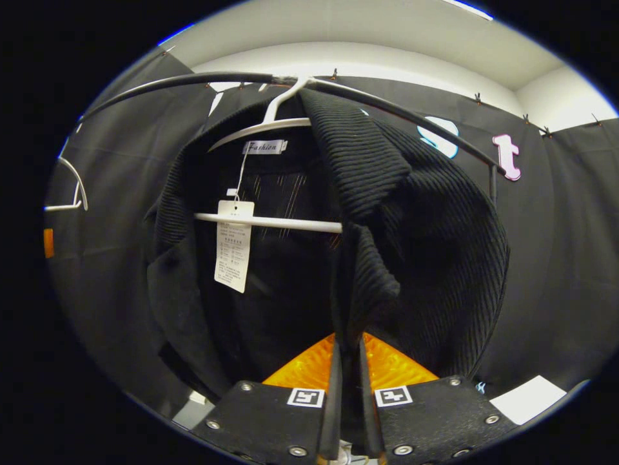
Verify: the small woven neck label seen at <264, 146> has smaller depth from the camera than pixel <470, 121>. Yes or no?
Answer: Yes.
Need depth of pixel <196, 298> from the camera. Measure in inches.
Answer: 7.4 inches.
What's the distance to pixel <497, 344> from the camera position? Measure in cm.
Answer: 61.3 centimeters.
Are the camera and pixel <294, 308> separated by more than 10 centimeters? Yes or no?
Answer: Yes.
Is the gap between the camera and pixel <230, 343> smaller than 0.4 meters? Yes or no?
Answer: Yes.
